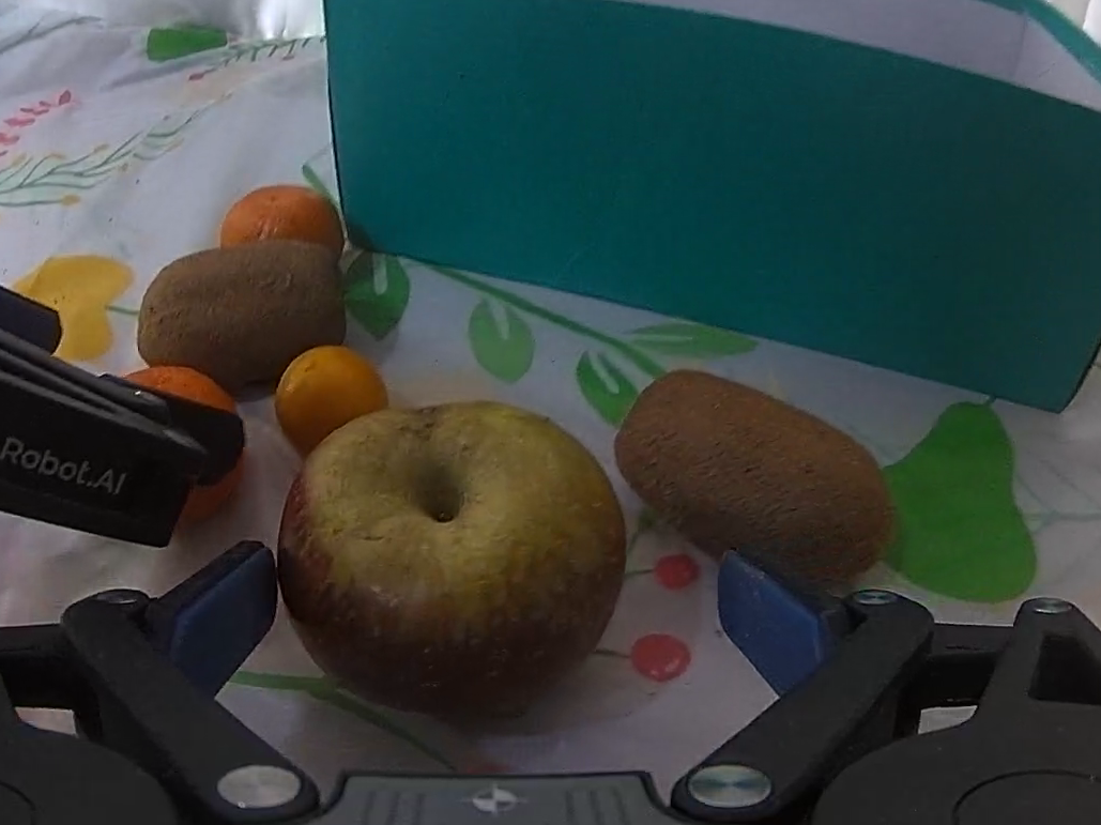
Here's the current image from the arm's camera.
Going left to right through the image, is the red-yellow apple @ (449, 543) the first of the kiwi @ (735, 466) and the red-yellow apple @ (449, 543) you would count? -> yes
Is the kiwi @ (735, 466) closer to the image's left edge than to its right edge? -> no
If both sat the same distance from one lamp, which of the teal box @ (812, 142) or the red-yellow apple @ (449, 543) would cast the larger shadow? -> the teal box
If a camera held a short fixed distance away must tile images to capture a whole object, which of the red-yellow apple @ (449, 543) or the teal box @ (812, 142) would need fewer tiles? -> the red-yellow apple
